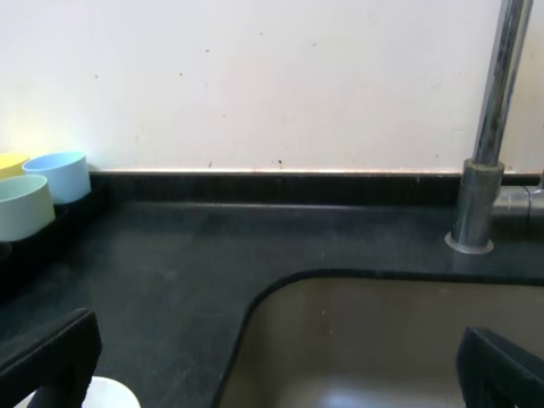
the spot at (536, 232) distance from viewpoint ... 40.9 centimeters
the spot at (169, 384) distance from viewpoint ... 27.2 centimeters
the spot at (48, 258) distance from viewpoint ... 42.4 centimeters
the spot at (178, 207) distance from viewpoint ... 52.5 centimeters
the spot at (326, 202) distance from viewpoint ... 49.5 centimeters
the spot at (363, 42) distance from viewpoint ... 41.7 centimeters
